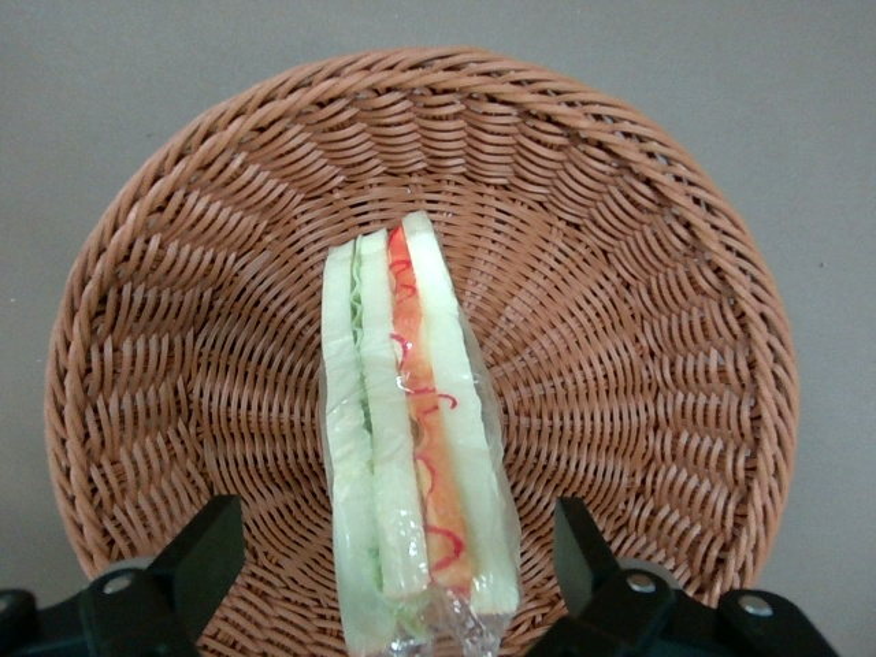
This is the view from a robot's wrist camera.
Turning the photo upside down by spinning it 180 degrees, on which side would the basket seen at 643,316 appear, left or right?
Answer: Left.
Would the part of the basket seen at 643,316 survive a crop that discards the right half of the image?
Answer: No.
